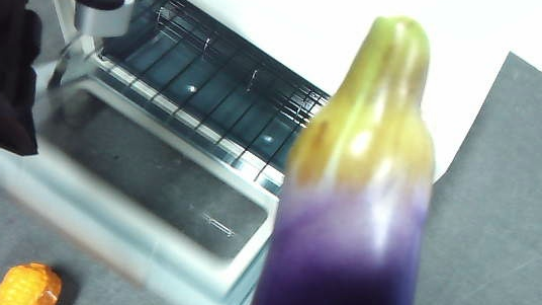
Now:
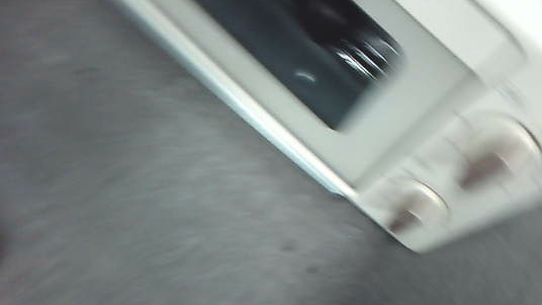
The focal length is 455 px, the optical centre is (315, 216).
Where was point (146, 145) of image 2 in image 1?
[168, 201]
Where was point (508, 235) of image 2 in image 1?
[435, 234]
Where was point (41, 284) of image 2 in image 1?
[111, 300]
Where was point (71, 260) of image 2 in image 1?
[128, 283]
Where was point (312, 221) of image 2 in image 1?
hidden
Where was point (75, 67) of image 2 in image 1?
[115, 154]
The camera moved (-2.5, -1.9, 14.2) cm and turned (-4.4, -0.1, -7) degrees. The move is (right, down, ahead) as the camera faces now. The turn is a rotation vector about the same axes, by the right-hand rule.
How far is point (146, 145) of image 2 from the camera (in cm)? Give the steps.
Match in image 1: (168, 201)
Lens distortion: small
Without the rotation = (168, 201) rotated by (4.4, 0.1, 7) degrees = (173, 148)
Shift in x = 173 - 146 = 27 px
Pixels from centre = 173 - 315 = -142 px
Depth = (focal length * move right - pixels from centre * move ahead) / shift = (455 * (-2.5) - (-142) * 14.2) / 27 = (-1137.5 - (-2016.4)) / 27 = 878.9 / 27 = 32.6 cm
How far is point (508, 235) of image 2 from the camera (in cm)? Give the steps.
Match in image 1: (435, 234)
Lens distortion: small
Without the rotation = (435, 234) rotated by (4.4, 0.1, 7) degrees = (435, 214)
Shift in x = 435 - 508 = -73 px
Pixels from centre = 435 - 315 = 120 px
Depth = (focal length * move right - pixels from centre * move ahead) / shift = (455 * (-2.5) - 120 * 14.2) / (-73) = (-1137.5 - 1704) / (-73) = -2841.5 / (-73) = 38.9 cm
